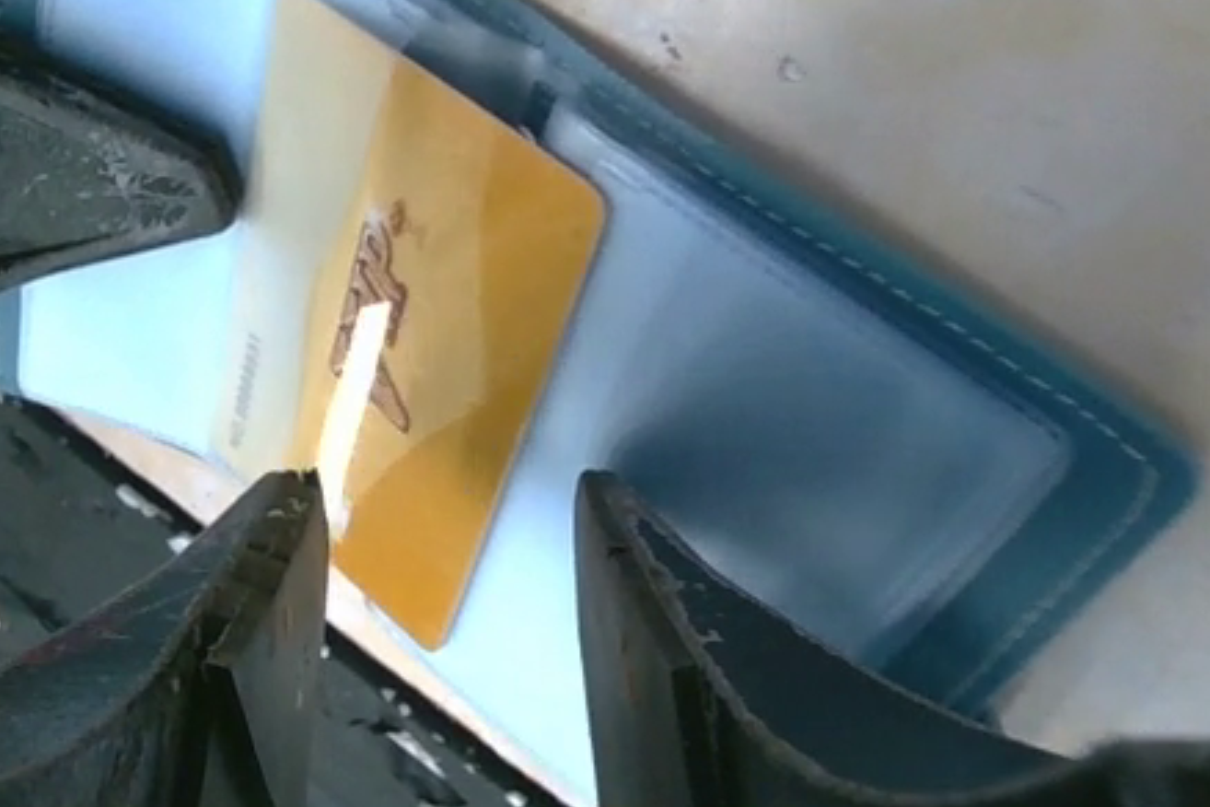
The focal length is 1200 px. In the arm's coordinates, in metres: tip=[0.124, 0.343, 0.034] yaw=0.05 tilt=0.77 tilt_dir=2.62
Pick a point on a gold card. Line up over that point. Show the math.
Gold card: pixel (462, 236)
Going straight down, the gripper lands at: (506, 447)
Error right in the image ≈ -0.007 m
Error up in the image ≈ 0.028 m
Image right, in the arm's axes = (cos(yaw), sin(yaw)) = (cos(0.05), sin(0.05)) = (0.999, 0.050)
Image up, in the arm's axes = (-sin(yaw), cos(yaw)) = (-0.050, 0.999)
Move = error right · image right + error up · image up = -0.007 · (0.999, 0.050) + 0.028 · (-0.050, 0.999) = (-0.008, 0.028) m
Target = tip + move = (0.124, 0.343) + (-0.008, 0.028) = (0.116, 0.371) m
Distance to move = √((-0.008)² + 0.028²) = 0.029 m
Lined up to begin with (within 0.02 m)? 0.029 ≥ 0.02, so no
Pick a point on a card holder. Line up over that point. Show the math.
Card holder: pixel (885, 457)
Going straight down, the gripper lands at: (506, 447)
Error right in the image ≈ 0.047 m
Error up in the image ≈ 0.016 m
Image right, in the arm's axes = (cos(yaw), sin(yaw)) = (cos(0.05), sin(0.05)) = (0.999, 0.050)
Image up, in the arm's axes = (-sin(yaw), cos(yaw)) = (-0.050, 0.999)
Move = error right · image right + error up · image up = 0.047 · (0.999, 0.050) + 0.016 · (-0.050, 0.999) = (0.046, 0.018) m
Target = tip + move = (0.124, 0.343) + (0.046, 0.018) = (0.170, 0.361) m
Distance to move = √(0.046² + 0.018²) = 0.049 m
Lined up to begin with (within 0.02 m)? 0.049 ≥ 0.02, so no
